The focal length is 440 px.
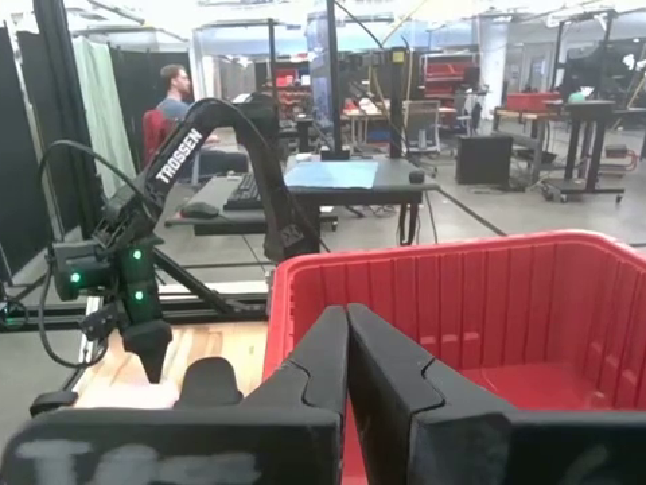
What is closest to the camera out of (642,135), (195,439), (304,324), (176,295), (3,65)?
(195,439)

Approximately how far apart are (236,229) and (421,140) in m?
4.440

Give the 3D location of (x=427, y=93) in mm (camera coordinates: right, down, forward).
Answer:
(1205, -1723, 5138)

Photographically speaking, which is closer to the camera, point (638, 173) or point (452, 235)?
point (452, 235)

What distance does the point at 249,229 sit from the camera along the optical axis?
1.270 m

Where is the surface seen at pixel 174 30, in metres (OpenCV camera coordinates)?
(-1.569, -2.234, 4.545)

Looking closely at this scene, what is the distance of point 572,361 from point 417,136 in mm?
4921

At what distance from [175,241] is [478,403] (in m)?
3.720

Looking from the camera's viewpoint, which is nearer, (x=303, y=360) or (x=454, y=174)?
(x=303, y=360)

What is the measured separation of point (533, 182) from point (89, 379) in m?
4.974

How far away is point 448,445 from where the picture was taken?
0.050 meters

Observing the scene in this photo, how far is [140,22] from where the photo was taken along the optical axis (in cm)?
447.4

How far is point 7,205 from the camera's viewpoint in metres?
3.049

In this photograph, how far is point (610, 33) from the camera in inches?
180.34

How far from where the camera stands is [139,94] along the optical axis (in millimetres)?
4715

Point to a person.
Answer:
(175, 100)

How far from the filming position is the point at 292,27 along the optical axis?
14.693 feet

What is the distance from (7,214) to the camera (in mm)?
3045
